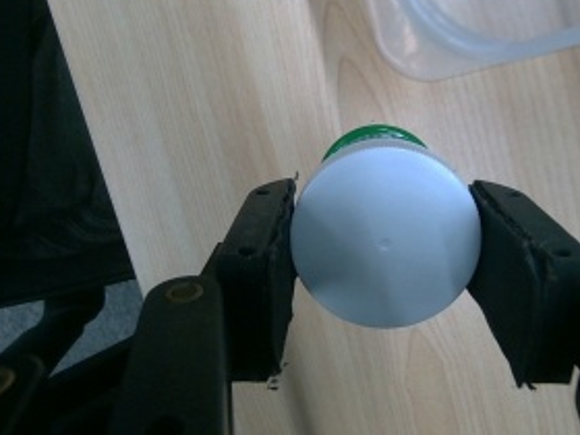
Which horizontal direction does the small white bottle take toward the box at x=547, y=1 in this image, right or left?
right

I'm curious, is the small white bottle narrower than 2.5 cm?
No

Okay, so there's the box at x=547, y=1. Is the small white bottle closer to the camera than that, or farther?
closer

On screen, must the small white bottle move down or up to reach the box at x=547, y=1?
up

